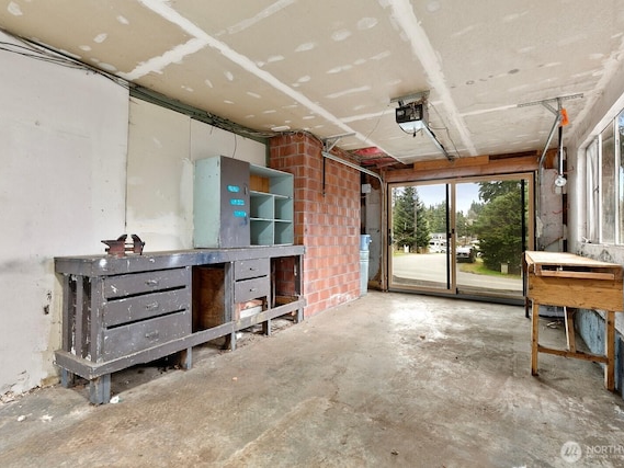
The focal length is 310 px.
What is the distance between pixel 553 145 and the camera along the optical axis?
476cm

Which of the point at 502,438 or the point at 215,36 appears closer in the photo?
the point at 502,438

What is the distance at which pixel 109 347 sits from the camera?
6.86ft

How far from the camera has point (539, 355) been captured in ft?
9.91

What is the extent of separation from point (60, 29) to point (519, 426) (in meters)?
3.83

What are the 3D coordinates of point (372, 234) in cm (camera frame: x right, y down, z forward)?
(127, 0, 655)

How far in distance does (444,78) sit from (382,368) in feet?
8.44

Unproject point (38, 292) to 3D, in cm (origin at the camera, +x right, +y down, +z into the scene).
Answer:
(-198, 42, 226)

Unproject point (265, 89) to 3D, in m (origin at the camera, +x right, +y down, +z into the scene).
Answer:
(-0.44, -1.38, 2.97)

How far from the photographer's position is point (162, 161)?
123 inches

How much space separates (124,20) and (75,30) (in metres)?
0.40

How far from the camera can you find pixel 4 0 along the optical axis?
182cm

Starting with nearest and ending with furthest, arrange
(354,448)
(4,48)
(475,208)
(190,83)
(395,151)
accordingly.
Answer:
(354,448)
(4,48)
(190,83)
(395,151)
(475,208)

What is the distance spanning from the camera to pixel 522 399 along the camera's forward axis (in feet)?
7.13

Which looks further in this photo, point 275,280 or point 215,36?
point 275,280

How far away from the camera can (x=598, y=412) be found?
201 cm

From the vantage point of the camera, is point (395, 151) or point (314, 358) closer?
point (314, 358)

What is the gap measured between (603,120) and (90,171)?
4548mm

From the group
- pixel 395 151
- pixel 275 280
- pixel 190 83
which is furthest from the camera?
pixel 395 151

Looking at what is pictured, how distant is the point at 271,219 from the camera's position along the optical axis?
3898mm

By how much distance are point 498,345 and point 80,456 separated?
11.5 feet

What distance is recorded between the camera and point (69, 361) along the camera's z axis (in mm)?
2173

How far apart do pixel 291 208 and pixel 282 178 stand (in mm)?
443
